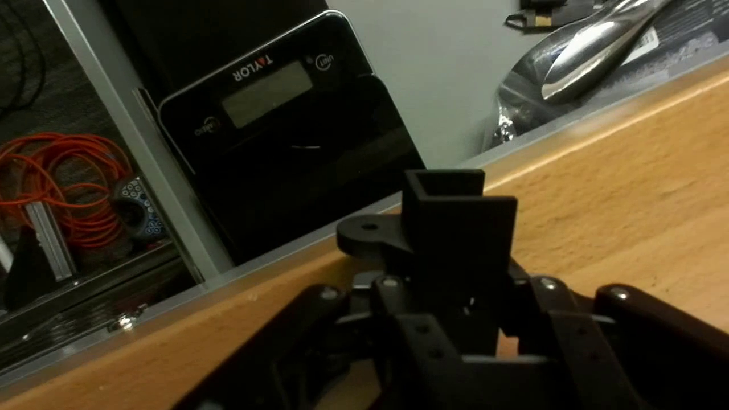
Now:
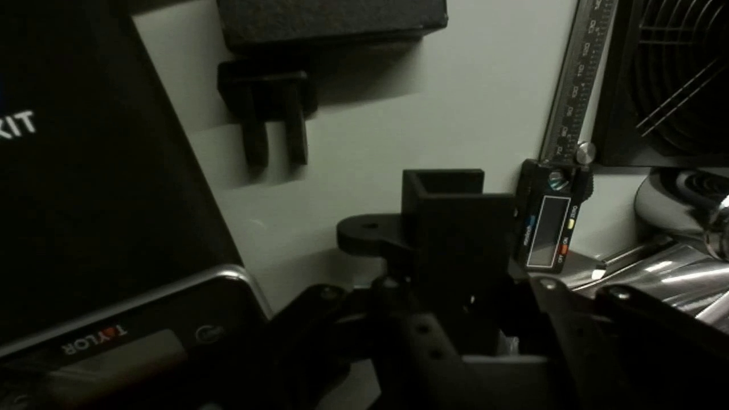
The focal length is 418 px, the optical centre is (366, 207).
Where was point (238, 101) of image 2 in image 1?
out of view
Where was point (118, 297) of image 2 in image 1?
[263, 40]
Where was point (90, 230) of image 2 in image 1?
out of view
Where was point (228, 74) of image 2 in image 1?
out of view
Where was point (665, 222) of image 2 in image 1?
out of view
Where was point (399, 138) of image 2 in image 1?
out of view
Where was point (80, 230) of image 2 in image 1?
out of view
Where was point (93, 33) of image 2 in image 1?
out of view
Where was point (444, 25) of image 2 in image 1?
out of view
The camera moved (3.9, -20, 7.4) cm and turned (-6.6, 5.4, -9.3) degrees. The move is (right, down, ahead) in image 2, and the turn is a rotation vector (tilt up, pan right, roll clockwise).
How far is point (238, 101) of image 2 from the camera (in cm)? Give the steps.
In image 1: out of view, so can't triangulate
Estimated depth ≈ 17.6 cm
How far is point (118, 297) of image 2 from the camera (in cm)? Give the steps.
In image 1: (263, 40)
Lens distortion: small
Corrected for the turn = (263, 40) rotated by (6.6, -5.4, 9.3) degrees = (248, -43)
Shift in y = -43 − 297 = -340 px
Pixels from centre = -43 − 207 = -250 px
Depth = (focal length × move down − pixels from centre × move ahead) / shift = (418 × (-20) − (-250) × 7.4) / (-340) = (-8360 − (-1850)) / (-340) = -6510 / (-340) = 19.1 cm
